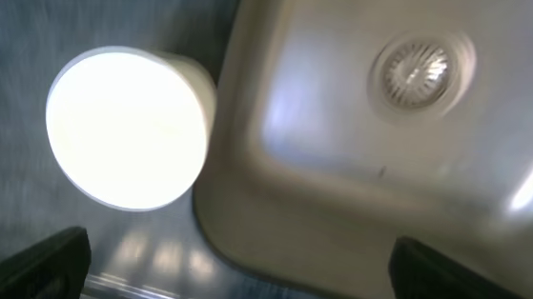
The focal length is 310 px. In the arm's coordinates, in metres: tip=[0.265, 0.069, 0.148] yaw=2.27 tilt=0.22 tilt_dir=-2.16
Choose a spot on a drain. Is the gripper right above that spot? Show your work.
Drain: pixel (420, 63)
Going straight down, the gripper lands at: (257, 133)
Error right in the image ≈ 0.107 m
Error up in the image ≈ 0.053 m
Image right, in the arm's axes = (cos(yaw), sin(yaw)) = (cos(2.27), sin(2.27)) = (-0.644, 0.765)
Image up, in the arm's axes = (-sin(yaw), cos(yaw)) = (-0.765, -0.644)
Move = error right × image right + error up × image up = 0.107 × (-0.644, 0.765) + 0.053 × (-0.765, -0.644) = (-0.109, 0.048) m
Target = tip + move = (0.265, 0.069) + (-0.109, 0.048) = (0.156, 0.117) m
Distance to move = √((-0.109)² + 0.048²) = 0.119 m
Lined up (within 0.02 m)? 0.119 ≥ 0.02, so no
